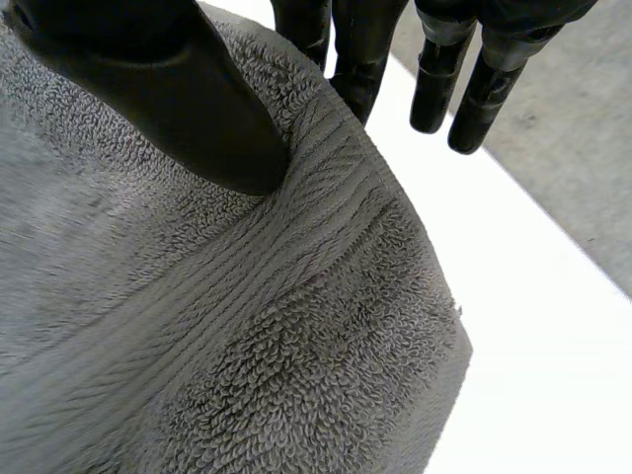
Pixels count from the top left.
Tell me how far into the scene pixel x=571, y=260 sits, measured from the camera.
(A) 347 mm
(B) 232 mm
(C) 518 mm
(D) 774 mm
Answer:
C
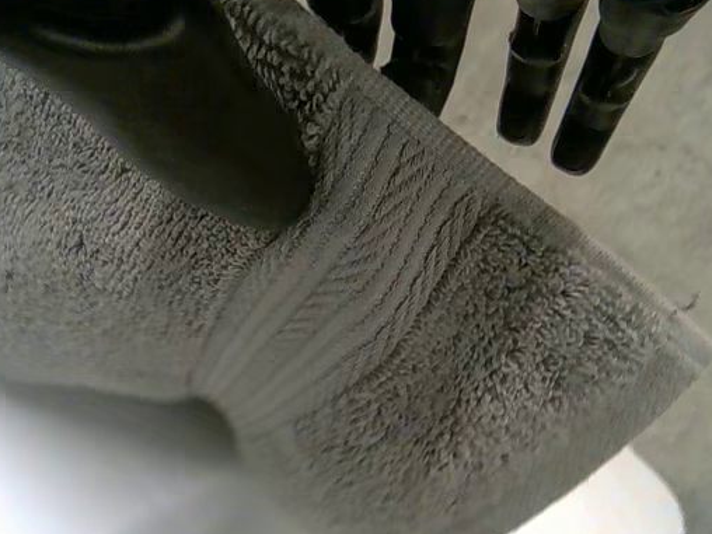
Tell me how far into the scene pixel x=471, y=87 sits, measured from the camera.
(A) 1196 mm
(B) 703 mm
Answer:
B
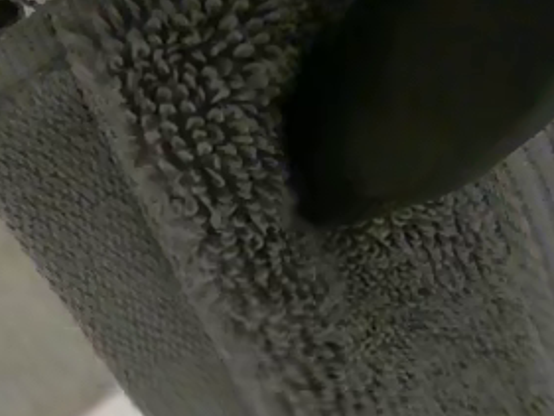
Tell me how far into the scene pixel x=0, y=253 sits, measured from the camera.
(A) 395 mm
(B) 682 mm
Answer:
B
